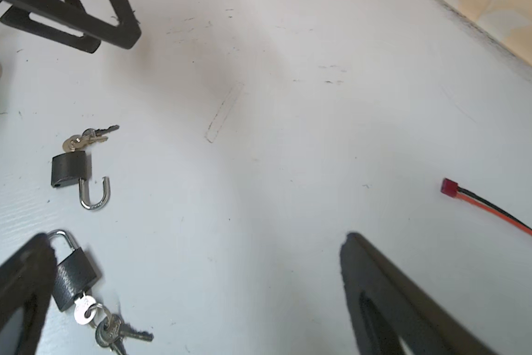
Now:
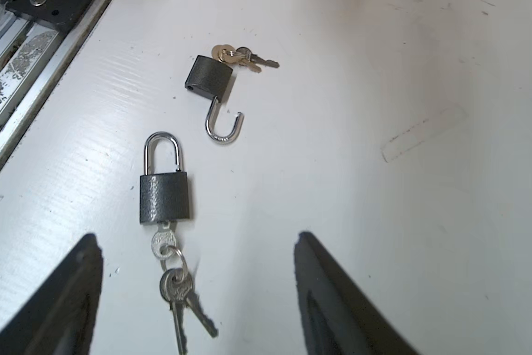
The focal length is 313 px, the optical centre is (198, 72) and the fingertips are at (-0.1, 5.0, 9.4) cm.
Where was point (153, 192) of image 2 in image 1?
[62, 278]
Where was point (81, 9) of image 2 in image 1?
out of view
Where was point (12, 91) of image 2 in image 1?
out of view
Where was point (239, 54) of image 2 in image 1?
[85, 136]
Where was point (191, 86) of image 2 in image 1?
[58, 183]
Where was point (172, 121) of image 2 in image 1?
[54, 219]
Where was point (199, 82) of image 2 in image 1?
[63, 176]
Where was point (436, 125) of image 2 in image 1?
[230, 101]
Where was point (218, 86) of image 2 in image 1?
[79, 169]
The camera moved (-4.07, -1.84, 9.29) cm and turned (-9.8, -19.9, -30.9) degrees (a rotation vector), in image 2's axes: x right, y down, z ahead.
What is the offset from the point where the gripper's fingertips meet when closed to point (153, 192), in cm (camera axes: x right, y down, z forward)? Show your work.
Match in image 1: (62, 278)
Lens distortion: small, but non-square pixels can throw off triangulation
Estimated depth ≈ 20.3 cm
Right of the camera ≈ -3.0 cm
Down from the camera ≈ 7.3 cm
From the fingertips = (right, down, depth) − fingertips = (-3.0, 7.3, 20.3) − (-0.1, 5.0, 9.4) = (-2.9, 2.3, 10.9) cm
Would the fingertips close on that exact spot? no
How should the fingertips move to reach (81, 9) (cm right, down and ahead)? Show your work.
Match in image 1: out of view, so can't triangulate
Estimated depth ≈ 28.0 cm
Right of the camera ≈ -10.5 cm
Down from the camera ≈ -5.3 cm
From the fingertips = (right, down, depth) − fingertips = (-10.5, -5.3, 28.0) − (-0.1, 5.0, 9.4) = (-10.4, -10.3, 18.6) cm
Would the fingertips close on that exact spot? no
